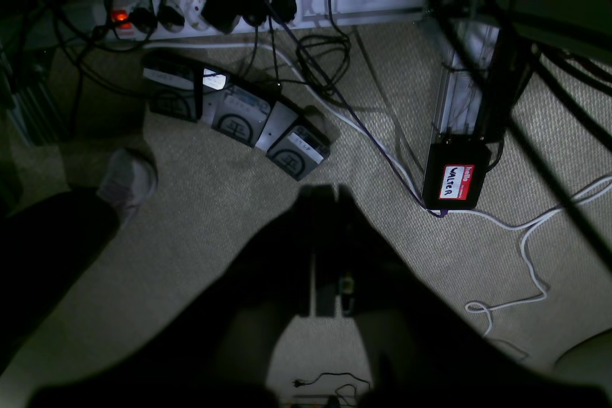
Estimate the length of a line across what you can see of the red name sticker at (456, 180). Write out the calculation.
Actual size ≈ 6.4 cm
Opposite edges: (453, 199), (460, 165)
Size in pixels = √((460 − 453)² + (199 − 165)²) = 35 px
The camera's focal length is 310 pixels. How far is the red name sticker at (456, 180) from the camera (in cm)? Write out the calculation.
Depth = focal length × actual size / size in pixels = 310 × 6.4 / 35 = 56.7 cm
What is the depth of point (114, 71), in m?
0.54
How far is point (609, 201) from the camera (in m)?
0.58
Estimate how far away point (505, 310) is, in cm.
78.3
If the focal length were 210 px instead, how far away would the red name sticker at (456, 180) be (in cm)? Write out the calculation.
Depth = focal length × actual size / size in pixels = 210 × 6.4 / 35 = 38.4 cm
